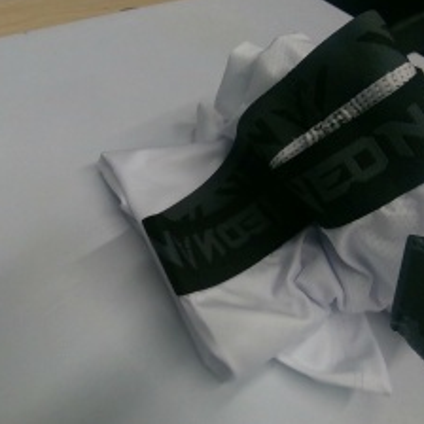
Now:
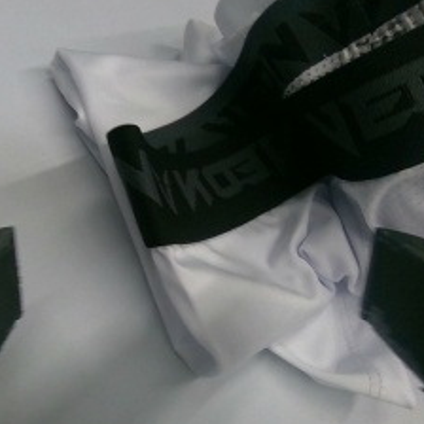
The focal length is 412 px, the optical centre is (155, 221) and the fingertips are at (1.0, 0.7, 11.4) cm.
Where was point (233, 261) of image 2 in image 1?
[242, 297]
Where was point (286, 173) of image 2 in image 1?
[283, 221]
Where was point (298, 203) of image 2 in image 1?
[292, 245]
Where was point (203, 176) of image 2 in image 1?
[217, 233]
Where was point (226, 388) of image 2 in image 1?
[245, 391]
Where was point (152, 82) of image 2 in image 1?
[174, 164]
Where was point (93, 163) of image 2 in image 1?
[136, 234]
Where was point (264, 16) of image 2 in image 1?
[248, 111]
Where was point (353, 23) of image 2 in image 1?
[309, 115]
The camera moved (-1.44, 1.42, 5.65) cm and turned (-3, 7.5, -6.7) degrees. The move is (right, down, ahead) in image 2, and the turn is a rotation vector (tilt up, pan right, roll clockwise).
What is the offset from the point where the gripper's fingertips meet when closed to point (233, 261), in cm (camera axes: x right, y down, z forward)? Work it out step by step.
In image 1: (242, 297)
Lens distortion: small
Corrected for the turn = (242, 297) rotated by (3, -7.5, 6.7) degrees = (179, 280)
Disparity in x = 179 - 233 = -54 px
Pixels from centre = 179 - 155 = 24 px
Depth = (focal length × move right - pixels from centre × move ahead) / disparity = (412 × (-1.44) - 24 × 5.65) / (-54) = (-593.28 - 135.6) / (-54) = -728.88 / (-54) = 13.5 cm
Right of the camera = (x - centre x) × depth / focal length = (233 - 155) × 13.5 / 412 = 2.6 cm
Down from the camera = (y - centre y) × depth / focal length = (261 - 221) × 13.5 / 412 = 1.3 cm
From the fingertips = (right, down, depth) - fingertips = (2.6, 1.3, 13.5) - (1.0, 0.7, 11.4) = (1.6, 0.6, 2.1) cm
Between the fingers? no
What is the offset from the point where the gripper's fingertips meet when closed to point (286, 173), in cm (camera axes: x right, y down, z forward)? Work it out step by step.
In image 1: (283, 221)
Lens distortion: small
Corrected for the turn = (283, 221) rotated by (3, -7.5, 6.7) degrees = (226, 211)
Disparity in x = 226 - 286 = -60 px
Pixels from centre = 226 - 155 = 71 px
Depth = (focal length × move right - pixels from centre × move ahead) / disparity = (412 × (-1.44) - 71 × 5.65) / (-60) = (-593.28 - 401.15) / (-60) = -994.43 / (-60) = 16.6 cm
Right of the camera = (x - centre x) × depth / focal length = (286 - 155) × 16.6 / 412 = 5.3 cm
Down from the camera = (y - centre y) × depth / focal length = (173 - 221) × 16.6 / 412 = -1.9 cm
From the fingertips = (right, down, depth) - fingertips = (5.3, -1.9, 16.6) - (1.0, 0.7, 11.4) = (4.3, -2.6, 5.2) cm
Between the fingers? no
